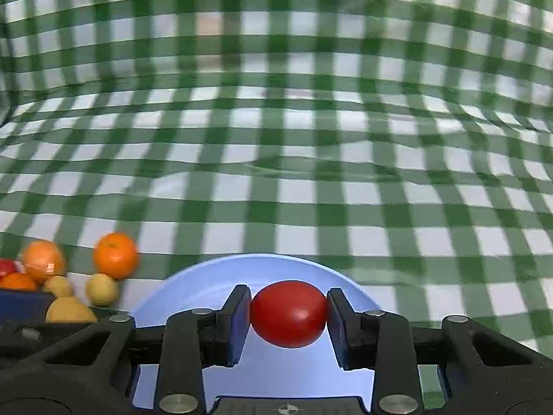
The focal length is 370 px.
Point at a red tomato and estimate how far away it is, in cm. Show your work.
Location: (289, 314)
Edges: (288, 281), (288, 348)
Size in the image = 348 - 281 = 67 px
True size ≈ 2.6 cm
Depth = focal length · true size / size in the image = 370 · 2.6 / 67 = 14.4 cm
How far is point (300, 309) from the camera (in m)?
0.133
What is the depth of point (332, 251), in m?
0.301
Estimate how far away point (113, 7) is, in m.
0.408
